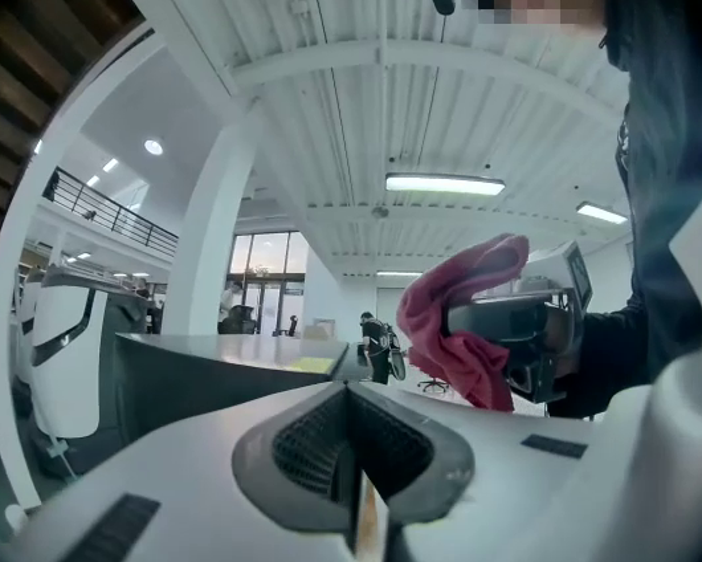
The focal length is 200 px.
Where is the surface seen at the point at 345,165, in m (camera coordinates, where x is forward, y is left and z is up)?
(2.055, 0.058, 1.299)

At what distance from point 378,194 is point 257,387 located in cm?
272.0

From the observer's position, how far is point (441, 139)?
1605mm

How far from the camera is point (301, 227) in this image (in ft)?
9.808

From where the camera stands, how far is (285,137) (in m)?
1.671

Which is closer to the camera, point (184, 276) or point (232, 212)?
point (184, 276)

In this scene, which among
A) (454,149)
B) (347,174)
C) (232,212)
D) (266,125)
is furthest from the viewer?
(347,174)

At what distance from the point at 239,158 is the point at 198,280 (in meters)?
0.911

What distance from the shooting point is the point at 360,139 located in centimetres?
171.5

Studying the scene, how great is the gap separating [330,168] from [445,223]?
1794 millimetres

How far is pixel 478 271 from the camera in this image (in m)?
0.127

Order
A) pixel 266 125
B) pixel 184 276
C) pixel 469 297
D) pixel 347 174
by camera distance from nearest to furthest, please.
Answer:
1. pixel 469 297
2. pixel 184 276
3. pixel 266 125
4. pixel 347 174

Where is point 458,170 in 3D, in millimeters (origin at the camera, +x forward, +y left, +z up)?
(1955, -1227, 1251)

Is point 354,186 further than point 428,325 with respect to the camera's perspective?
Yes

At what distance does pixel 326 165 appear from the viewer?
2.064 m

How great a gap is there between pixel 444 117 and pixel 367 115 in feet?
2.197

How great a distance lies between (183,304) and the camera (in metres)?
0.882

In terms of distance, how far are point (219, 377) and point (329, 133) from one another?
2.108 meters

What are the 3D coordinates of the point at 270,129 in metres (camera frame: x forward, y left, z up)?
(1.504, 0.724, 1.407)

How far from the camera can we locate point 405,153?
1.830 metres

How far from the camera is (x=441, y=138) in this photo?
1593 millimetres

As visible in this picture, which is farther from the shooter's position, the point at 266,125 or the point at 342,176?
the point at 342,176

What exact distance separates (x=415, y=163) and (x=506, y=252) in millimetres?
2309
